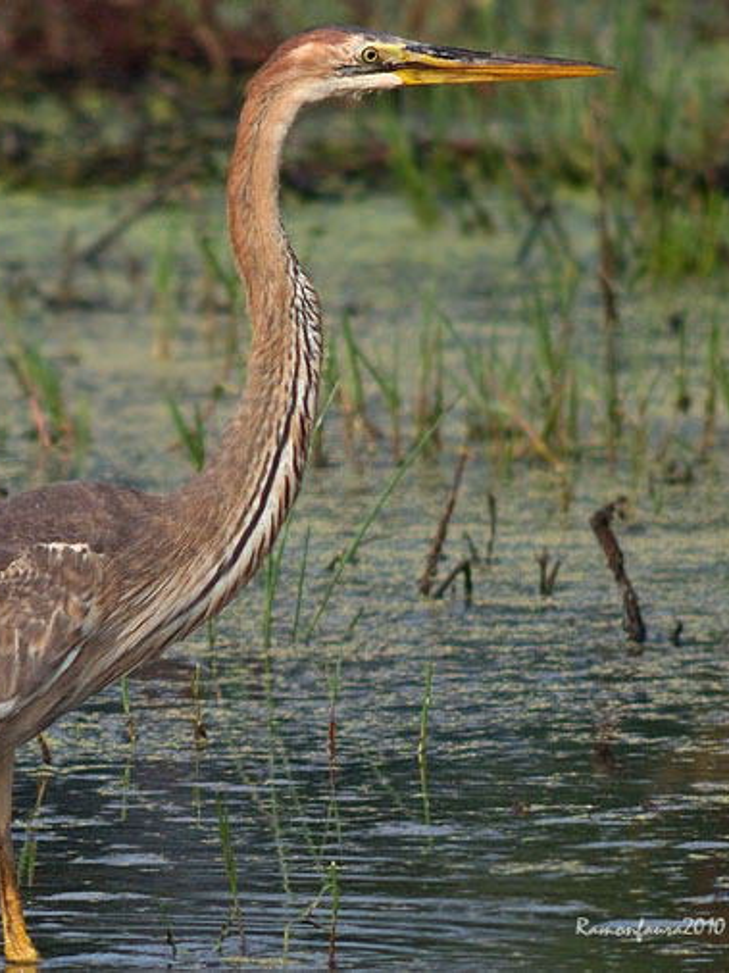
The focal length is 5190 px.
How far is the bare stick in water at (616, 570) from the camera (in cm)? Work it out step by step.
Opposite edges: (609, 501), (632, 643)
True size: about 36.1 cm
Apparent size = sqrt((632 - 609)^2 + (643 - 501)^2) = 144 px
Distance from the camera = focal length * true size / apparent size = 5190 * 36.1 / 144 = 1301.1 cm
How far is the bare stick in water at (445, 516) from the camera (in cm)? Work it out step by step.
Opposite edges: (463, 449), (426, 597)
True size: about 40.8 cm
Apparent size = sqrt((463 - 426)^2 + (597 - 449)^2) = 153 px
Distance from the camera = focal length * true size / apparent size = 5190 * 40.8 / 153 = 1384.0 cm
